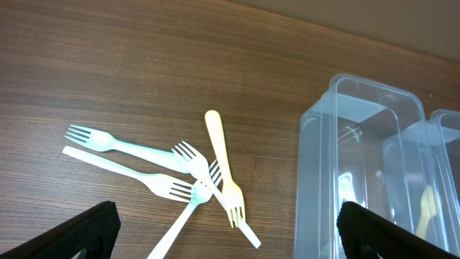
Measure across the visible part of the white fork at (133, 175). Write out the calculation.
Actual size ≈ 16.3 cm
Endpoints: (63, 152), (189, 194)
Size in pixels = √((189 − 63)² + (194 − 152)²) = 133 px
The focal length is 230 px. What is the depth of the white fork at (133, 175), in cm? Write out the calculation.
Depth = focal length × actual size / size in pixels = 230 × 16.3 / 133 = 28.2 cm
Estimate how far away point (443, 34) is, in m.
0.448
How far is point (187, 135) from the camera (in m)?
0.323
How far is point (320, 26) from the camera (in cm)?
45.2
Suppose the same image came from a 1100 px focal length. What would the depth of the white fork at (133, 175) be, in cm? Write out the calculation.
Depth = focal length × actual size / size in pixels = 1100 × 16.3 / 133 = 134.8 cm
